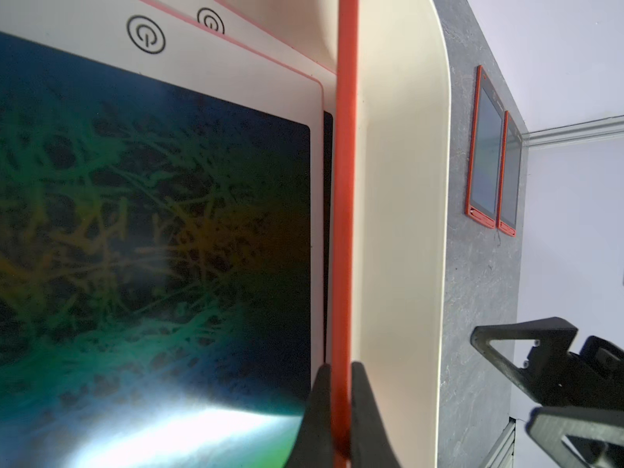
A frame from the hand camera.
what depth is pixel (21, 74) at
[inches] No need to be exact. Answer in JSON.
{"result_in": 3}
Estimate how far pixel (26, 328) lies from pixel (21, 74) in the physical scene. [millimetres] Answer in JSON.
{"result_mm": 75}
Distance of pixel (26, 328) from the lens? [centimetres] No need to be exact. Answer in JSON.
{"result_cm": 9}
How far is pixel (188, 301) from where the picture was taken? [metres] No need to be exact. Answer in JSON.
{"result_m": 0.12}
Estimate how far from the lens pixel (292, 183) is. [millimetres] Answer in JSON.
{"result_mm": 157}
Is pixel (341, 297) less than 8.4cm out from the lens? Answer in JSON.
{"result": true}
